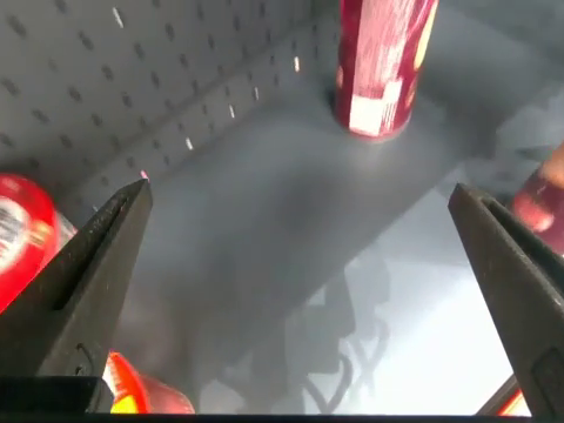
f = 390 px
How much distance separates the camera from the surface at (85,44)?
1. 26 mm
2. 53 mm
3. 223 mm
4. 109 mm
3.
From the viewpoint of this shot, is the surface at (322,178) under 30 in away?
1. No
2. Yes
2.
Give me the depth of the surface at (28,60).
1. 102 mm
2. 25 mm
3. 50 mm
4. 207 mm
4.
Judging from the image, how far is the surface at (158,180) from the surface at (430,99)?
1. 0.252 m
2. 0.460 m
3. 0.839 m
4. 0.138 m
1.
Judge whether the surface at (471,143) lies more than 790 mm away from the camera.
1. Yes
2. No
2.
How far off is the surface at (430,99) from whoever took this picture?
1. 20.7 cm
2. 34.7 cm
2.
